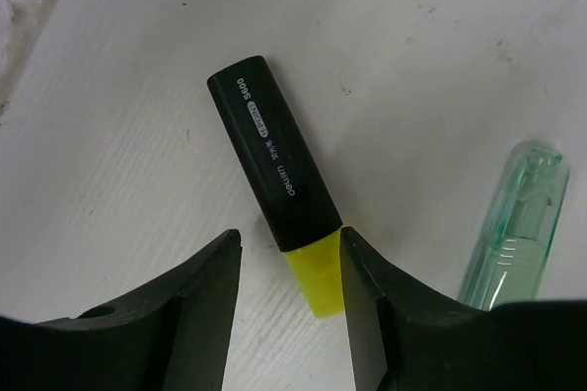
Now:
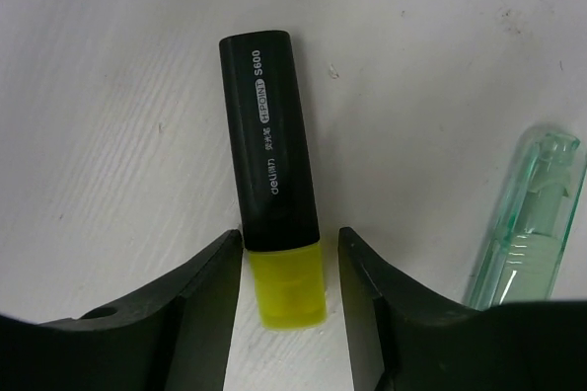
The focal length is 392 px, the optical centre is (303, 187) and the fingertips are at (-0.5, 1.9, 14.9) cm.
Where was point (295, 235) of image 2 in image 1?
[312, 232]
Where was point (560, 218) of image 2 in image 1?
[545, 225]
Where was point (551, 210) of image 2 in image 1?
[537, 217]
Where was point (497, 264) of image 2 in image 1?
[489, 265]
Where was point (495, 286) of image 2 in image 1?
[487, 286]
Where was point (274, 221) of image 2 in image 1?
[292, 220]
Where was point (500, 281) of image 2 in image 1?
[491, 281]
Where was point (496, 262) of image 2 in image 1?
[488, 263]
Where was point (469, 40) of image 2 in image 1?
[465, 66]
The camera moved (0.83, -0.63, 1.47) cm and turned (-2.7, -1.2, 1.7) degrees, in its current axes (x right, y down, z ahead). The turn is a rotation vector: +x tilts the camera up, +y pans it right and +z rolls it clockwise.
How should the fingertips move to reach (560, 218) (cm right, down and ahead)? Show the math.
In image 1: (545, 225)
Lens distortion: small
Without the rotation = (545, 225) rotated by (2.7, 1.2, -1.7) degrees = (556, 199)
Disparity in y = 199 − 218 = -19 px
Pixels from centre = 199 − 187 = 12 px
Depth = (focal length × move down − pixels from centre × move ahead) ÷ disparity = (392 × (-0.63) − 12 × 1.47) ÷ (-19) = (-246.96 − 17.64) ÷ (-19) = -264.6 ÷ (-19) = 13.9 cm
Right of the camera ≈ 9.3 cm
Down from the camera ≈ 1.1 cm
Offset = (right, down, depth) − fingertips = (9.3, 1.1, 13.9) − (-0.5, 1.9, 14.9) = (9.8, -0.8, -1.0) cm
Between the fingers? no
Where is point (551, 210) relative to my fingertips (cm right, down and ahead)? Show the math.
In image 1: (537, 217)
Lens distortion: small
Without the rotation = (537, 217) rotated by (2.7, 1.2, -1.7) degrees = (548, 192)
Disparity in y = 192 − 210 = -18 px
Pixels from centre = 192 − 187 = 5 px
Depth = (focal length × move down − pixels from centre × move ahead) ÷ disparity = (392 × (-0.63) − 5 × 1.47) ÷ (-18) = (-246.96 − 7.35) ÷ (-18) = -254.31 ÷ (-18) = 14.1 cm
Right of the camera ≈ 9.1 cm
Down from the camera ≈ 0.9 cm
Offset = (right, down, depth) − fingertips = (9.1, 0.9, 14.1) − (-0.5, 1.9, 14.9) = (9.6, -1.0, -0.8) cm
Between the fingers? no
